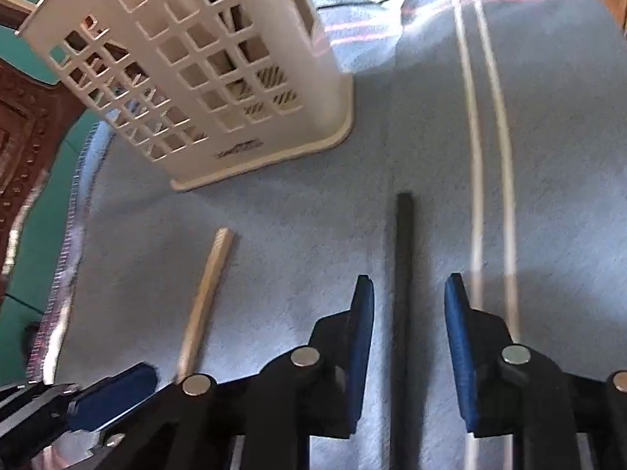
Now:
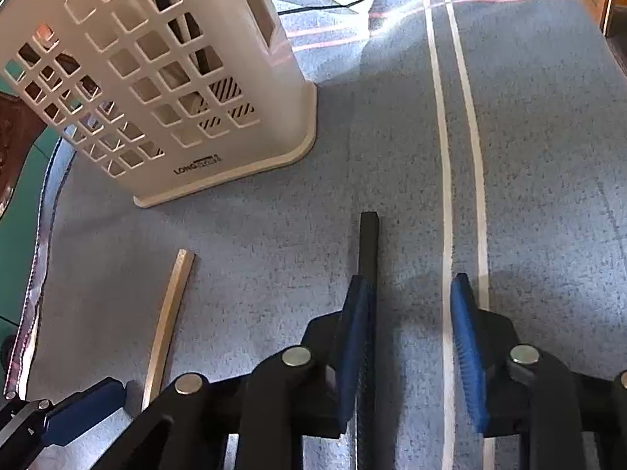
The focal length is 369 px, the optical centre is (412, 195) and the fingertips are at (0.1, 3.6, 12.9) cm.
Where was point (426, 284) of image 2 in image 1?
[459, 259]
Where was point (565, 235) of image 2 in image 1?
[586, 216]
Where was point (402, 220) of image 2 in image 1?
[435, 200]
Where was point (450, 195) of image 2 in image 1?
[480, 177]
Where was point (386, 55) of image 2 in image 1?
[420, 49]
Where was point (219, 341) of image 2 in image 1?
[258, 313]
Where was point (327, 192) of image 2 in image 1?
[365, 174]
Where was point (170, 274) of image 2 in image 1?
[210, 252]
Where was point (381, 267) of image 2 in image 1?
[416, 244]
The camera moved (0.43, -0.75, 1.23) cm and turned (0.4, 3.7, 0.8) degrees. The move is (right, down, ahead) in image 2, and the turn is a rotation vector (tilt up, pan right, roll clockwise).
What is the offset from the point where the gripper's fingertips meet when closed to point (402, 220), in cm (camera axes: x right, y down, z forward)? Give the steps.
Same point in image 1: (435, 200)
Lens distortion: small
With the camera's turn undone = (435, 200) rotated by (-0.4, -3.7, -0.8) degrees = (411, 202)
Parallax in y = 202 - 220 = -18 px
Pixels from centre = 202 - 195 = 7 px
Depth = (focal length * move down - pixels from centre * move ahead) / parallax = (369 * (-0.75) - 7 * 1.23) / (-18) = (-276.75 - 8.61) / (-18) = -285.36 / (-18) = 15.9 cm
Right of the camera = (x - centre x) * depth / focal length = (402 - 412) * 15.9 / 369 = -0.4 cm
Down from the camera = (y - centre y) * depth / focal length = (220 - 195) * 15.9 / 369 = 1.1 cm
From the fingertips = (right, down, depth) - fingertips = (-0.4, 1.1, 15.9) - (0.1, 3.6, 12.9) = (-0.5, -2.5, 3.0) cm
Between the fingers? no
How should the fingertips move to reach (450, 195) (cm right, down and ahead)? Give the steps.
Same point in image 1: (480, 177)
Lens distortion: small
With the camera's turn undone = (480, 177) rotated by (-0.4, -3.7, -0.8) degrees = (455, 179)
Parallax in y = 179 - 195 = -16 px
Pixels from centre = 179 - 195 = -16 px
Depth = (focal length * move down - pixels from centre * move ahead) / parallax = (369 * (-0.75) - (-16) * 1.23) / (-16) = (-276.75 - (-19.68)) / (-16) = -257.07 / (-16) = 16.1 cm
Right of the camera = (x - centre x) * depth / focal length = (450 - 412) * 16.1 / 369 = 1.7 cm
Down from the camera = (y - centre y) * depth / focal length = (195 - 195) * 16.1 / 369 = 0.0 cm
From the fingertips = (right, down, depth) - fingertips = (1.7, 0.0, 16.1) - (0.1, 3.6, 12.9) = (1.6, -3.6, 3.2) cm
Between the fingers? no
